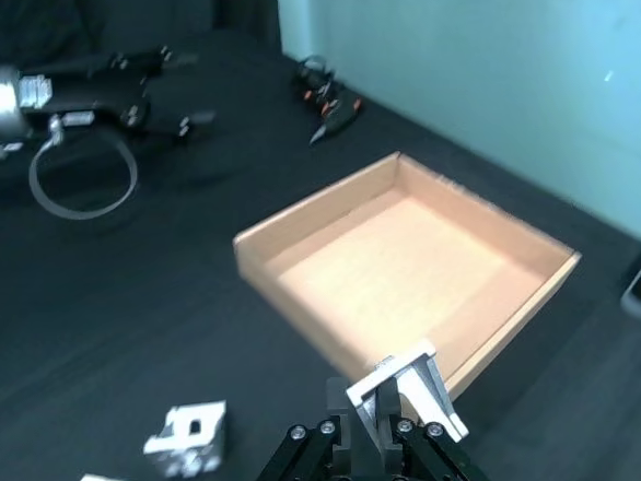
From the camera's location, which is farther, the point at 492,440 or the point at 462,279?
the point at 462,279

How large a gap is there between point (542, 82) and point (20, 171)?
0.75 metres

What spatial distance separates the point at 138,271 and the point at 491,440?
307 millimetres

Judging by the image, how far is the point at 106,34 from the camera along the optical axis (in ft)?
2.67

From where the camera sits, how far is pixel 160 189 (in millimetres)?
464

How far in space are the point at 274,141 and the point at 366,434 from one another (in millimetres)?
373

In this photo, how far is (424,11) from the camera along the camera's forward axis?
0.81 meters

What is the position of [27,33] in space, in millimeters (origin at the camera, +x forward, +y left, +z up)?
(743, 503, 357)

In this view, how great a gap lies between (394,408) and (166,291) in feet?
0.89

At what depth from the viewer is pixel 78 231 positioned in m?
0.41

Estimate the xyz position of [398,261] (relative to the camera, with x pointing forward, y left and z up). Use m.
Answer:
(0.391, -0.071, -0.019)

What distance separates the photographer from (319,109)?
0.59m

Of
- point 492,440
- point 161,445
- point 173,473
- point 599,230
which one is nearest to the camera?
point 161,445

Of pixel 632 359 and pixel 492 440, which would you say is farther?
pixel 632 359

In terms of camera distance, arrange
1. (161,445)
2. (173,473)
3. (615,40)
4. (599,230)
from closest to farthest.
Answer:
(161,445), (173,473), (599,230), (615,40)

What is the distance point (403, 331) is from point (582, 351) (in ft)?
0.46

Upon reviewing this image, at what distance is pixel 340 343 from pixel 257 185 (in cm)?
24.0

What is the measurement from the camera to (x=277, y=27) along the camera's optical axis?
1.01m

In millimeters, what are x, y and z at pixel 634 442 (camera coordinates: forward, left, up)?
(279, -208, -134)

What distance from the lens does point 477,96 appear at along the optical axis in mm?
801

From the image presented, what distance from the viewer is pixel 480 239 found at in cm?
41.0

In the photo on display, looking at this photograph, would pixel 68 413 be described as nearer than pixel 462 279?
Yes

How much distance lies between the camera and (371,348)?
0.33 metres
